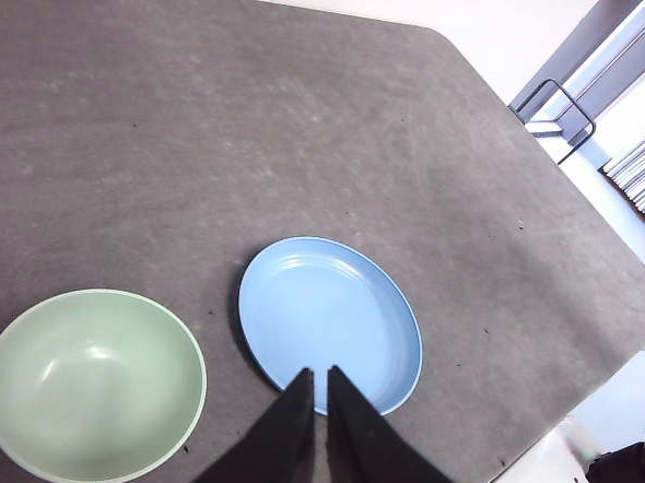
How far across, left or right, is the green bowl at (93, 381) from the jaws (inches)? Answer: Left by 7.0 in.
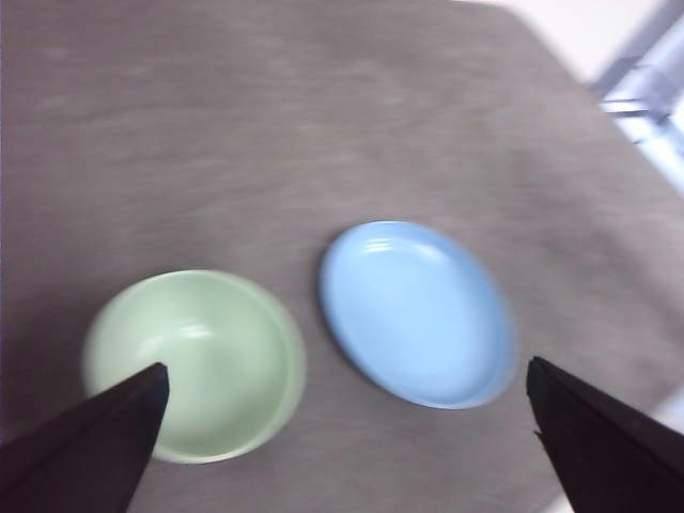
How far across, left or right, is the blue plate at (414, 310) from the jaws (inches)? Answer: Right by 2.5 in.
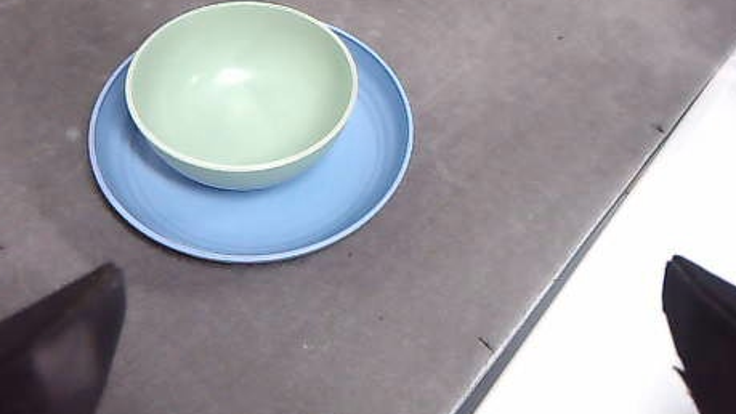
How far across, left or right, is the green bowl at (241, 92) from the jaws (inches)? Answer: Left by 4.3 in.
